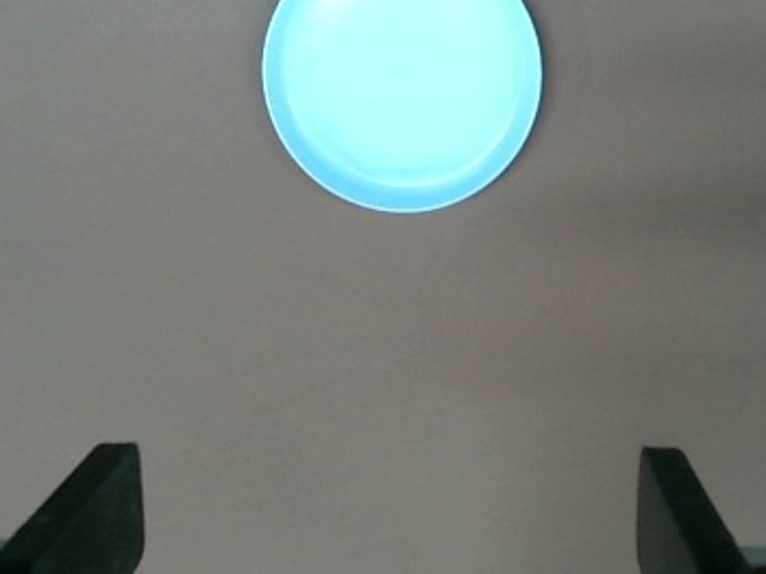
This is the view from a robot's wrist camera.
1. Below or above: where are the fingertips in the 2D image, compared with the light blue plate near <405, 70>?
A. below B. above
A
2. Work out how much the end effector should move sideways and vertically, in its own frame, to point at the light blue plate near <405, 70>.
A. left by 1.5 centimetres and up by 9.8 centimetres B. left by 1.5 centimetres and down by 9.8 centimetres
A
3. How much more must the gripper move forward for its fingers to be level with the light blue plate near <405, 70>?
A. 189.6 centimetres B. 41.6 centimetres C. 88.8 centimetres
B
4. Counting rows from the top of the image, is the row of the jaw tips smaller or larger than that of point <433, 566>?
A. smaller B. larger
A
